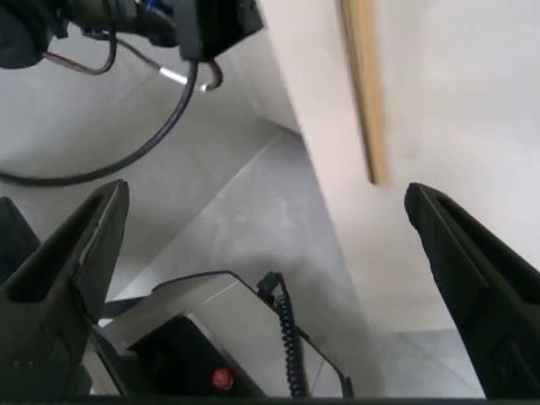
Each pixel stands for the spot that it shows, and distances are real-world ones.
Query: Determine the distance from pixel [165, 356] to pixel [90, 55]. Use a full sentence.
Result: A straight line from pixel [165, 356] to pixel [90, 55] would be 0.590 metres long.
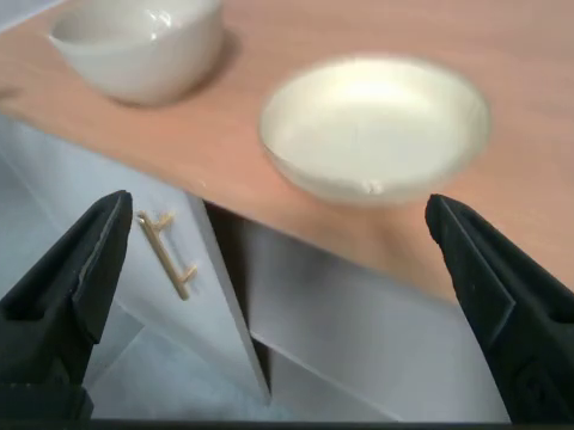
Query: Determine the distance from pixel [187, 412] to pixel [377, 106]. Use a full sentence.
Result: A straight line from pixel [187, 412] to pixel [377, 106] would be 0.858 metres long.
